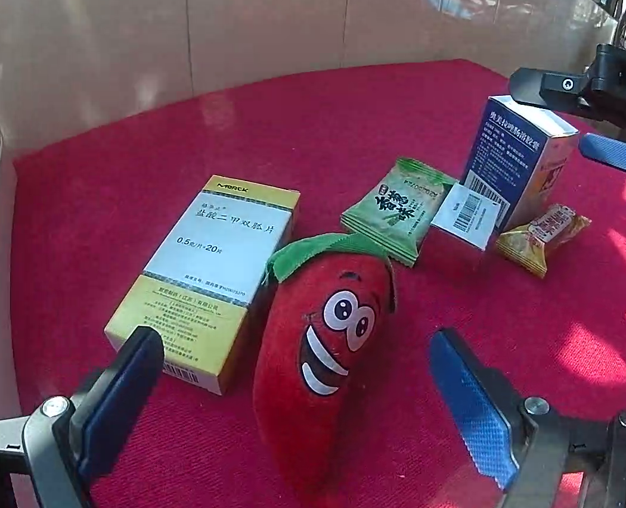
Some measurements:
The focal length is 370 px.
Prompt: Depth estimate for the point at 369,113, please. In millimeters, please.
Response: 330

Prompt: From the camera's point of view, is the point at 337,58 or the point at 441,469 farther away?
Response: point at 337,58

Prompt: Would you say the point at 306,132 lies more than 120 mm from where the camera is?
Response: yep

